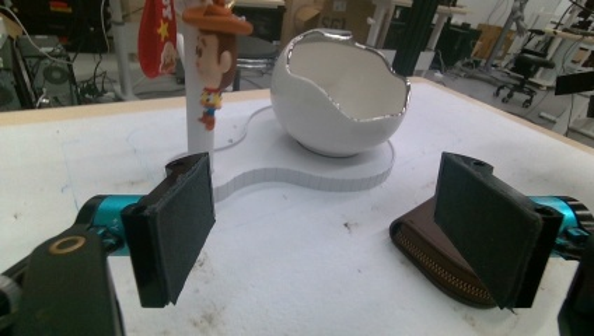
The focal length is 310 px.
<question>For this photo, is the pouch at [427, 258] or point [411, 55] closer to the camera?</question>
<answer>I'd say the pouch at [427, 258].</answer>
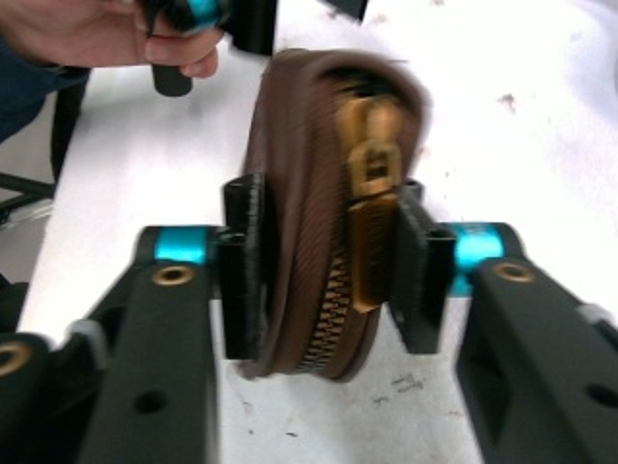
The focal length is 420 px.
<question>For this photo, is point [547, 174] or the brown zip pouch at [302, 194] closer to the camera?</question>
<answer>I'd say the brown zip pouch at [302, 194].</answer>
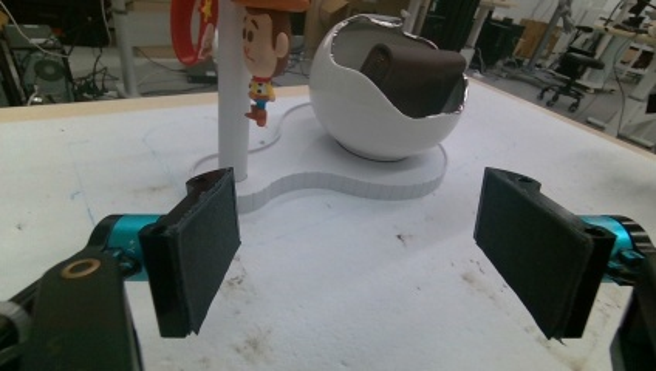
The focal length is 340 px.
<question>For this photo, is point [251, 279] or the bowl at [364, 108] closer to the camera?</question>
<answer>I'd say point [251, 279].</answer>
